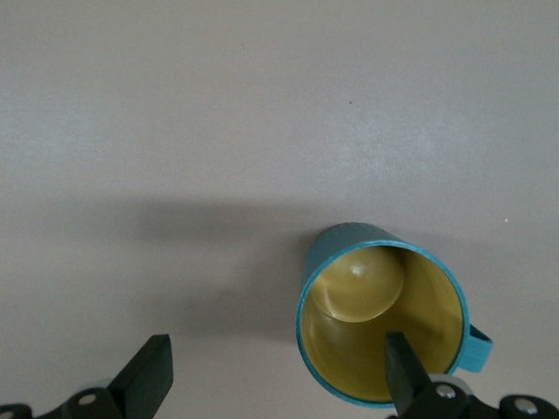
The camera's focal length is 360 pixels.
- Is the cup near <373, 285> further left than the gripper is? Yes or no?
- no
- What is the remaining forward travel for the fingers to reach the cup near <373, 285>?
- Close to 8.5 centimetres.
